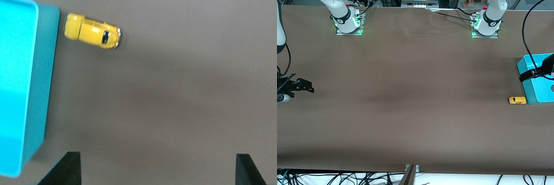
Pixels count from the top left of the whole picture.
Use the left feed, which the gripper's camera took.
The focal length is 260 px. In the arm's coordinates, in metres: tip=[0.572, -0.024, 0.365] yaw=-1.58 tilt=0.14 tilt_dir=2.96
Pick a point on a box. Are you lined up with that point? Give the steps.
Box: at (42, 84)
Where the gripper would land: (175, 48)
Offset right in the image ≈ -0.249 m
Offset up in the image ≈ -0.055 m
Image right, in the arm's axes = (cos(yaw), sin(yaw)) = (cos(-1.58), sin(-1.58)) = (-0.009, -1.000)
Image up, in the arm's axes = (-sin(yaw), cos(yaw)) = (1.000, -0.009)
Move = offset right * image right + offset up * image up = -0.249 * (-0.009, -1.000) + (-0.055) * (1.000, -0.009) = (-0.053, 0.249) m
New position = tip + move = (0.572, -0.024) + (-0.053, 0.249) = (0.519, 0.225) m
Length of the move = sqrt((-0.053)^2 + 0.249^2) = 0.255 m
Lined up (within 0.02 m)? 0.255 >= 0.02, so no
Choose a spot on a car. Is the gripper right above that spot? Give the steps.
Car: at (92, 30)
Where the gripper would land: (175, 48)
Offset right in the image ≈ -0.146 m
Offset up in the image ≈ 0.043 m
Image right, in the arm's axes = (cos(yaw), sin(yaw)) = (cos(-1.58), sin(-1.58)) = (-0.009, -1.000)
Image up, in the arm's axes = (-sin(yaw), cos(yaw)) = (1.000, -0.009)
Move = offset right * image right + offset up * image up = -0.146 * (-0.009, -1.000) + 0.043 * (1.000, -0.009) = (0.044, 0.146) m
New position = tip + move = (0.572, -0.024) + (0.044, 0.146) = (0.616, 0.122) m
Length of the move = sqrt(0.044^2 + 0.146^2) = 0.152 m
Lined up (within 0.02 m)? 0.152 >= 0.02, so no
